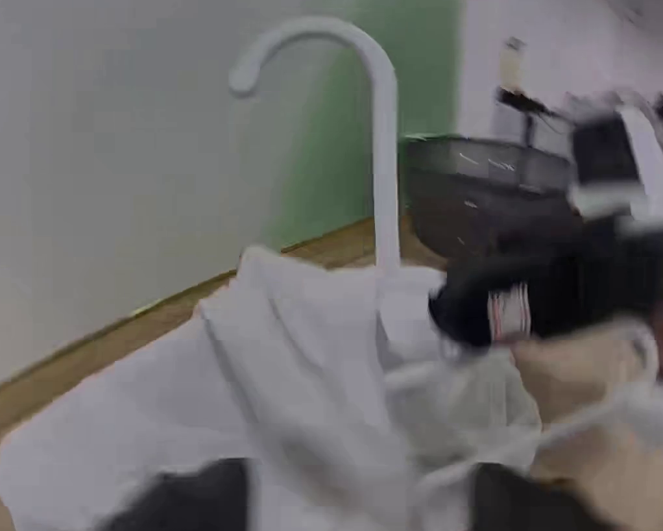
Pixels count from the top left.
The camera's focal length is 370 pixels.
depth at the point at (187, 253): 50 centimetres
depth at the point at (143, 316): 46 centimetres
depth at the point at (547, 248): 13 centimetres
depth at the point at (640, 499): 19 centimetres
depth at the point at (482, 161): 73 centimetres
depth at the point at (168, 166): 44 centimetres
